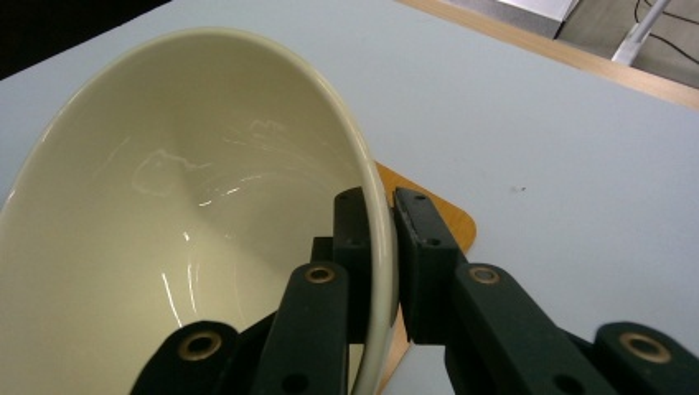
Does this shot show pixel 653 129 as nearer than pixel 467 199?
No

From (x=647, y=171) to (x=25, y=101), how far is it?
1.367 ft

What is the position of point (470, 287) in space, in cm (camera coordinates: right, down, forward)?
(2.3, 1.7, 6.7)

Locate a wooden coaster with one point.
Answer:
(449, 218)

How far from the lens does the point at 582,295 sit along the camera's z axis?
0.569 ft

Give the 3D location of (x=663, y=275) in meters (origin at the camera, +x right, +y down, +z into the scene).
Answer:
(0.160, 0.040, 0.181)

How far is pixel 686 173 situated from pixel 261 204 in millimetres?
258

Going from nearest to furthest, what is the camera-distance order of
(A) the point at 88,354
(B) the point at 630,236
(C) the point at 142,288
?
(A) the point at 88,354
(C) the point at 142,288
(B) the point at 630,236

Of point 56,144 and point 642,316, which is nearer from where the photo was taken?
point 56,144

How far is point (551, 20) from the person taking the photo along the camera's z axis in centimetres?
151.0

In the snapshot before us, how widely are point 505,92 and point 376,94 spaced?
0.10m

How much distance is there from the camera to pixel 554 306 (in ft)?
0.56

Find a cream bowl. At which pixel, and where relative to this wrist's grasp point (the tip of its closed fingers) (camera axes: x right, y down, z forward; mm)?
(188,223), offset (-87, 6, 62)

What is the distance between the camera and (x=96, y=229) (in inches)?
6.10

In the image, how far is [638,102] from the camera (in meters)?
0.26

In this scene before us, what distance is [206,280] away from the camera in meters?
0.17

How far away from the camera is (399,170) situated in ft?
0.71

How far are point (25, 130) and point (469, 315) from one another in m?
0.29

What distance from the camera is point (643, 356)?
0.05 m
